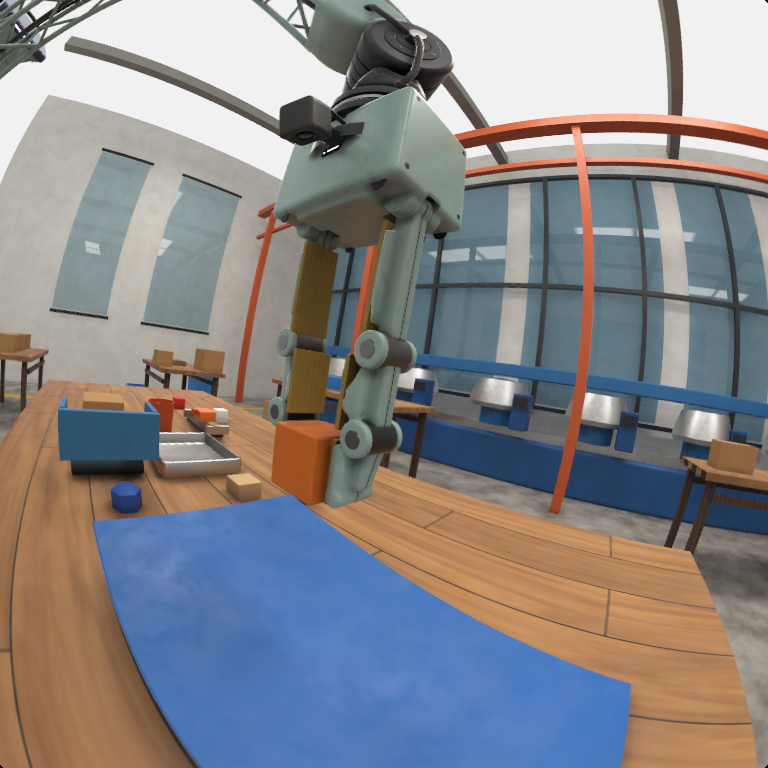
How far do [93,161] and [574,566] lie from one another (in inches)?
317.26

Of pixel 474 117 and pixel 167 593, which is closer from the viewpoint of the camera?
pixel 167 593

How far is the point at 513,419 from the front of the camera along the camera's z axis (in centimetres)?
331.3

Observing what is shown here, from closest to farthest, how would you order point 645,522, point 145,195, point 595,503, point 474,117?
point 645,522 < point 595,503 < point 474,117 < point 145,195

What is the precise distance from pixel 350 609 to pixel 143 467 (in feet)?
1.622

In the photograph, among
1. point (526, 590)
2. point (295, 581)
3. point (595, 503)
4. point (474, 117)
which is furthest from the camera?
point (474, 117)

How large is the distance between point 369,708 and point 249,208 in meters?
8.327

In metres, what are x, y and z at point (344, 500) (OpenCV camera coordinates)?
(-0.023, 0.069, 0.184)

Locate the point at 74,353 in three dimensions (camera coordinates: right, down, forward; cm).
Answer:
(-572.2, -56.4, 407.4)

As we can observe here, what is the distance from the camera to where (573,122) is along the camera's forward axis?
242.9 cm

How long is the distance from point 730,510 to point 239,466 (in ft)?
13.810

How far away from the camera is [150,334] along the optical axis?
5.307 m

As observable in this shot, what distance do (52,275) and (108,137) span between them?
9.789 feet

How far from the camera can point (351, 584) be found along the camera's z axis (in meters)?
0.267

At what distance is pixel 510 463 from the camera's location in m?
3.477

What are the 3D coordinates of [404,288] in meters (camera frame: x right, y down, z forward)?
(0.011, -0.053, 0.176)

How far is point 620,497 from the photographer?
8.693 feet

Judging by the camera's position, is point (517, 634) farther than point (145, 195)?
No

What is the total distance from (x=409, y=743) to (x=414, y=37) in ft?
1.632

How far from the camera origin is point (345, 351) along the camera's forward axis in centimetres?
585.2

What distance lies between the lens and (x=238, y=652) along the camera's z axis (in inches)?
6.06

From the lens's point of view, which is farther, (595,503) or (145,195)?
(145,195)

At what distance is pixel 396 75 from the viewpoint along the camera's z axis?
17.2 cm
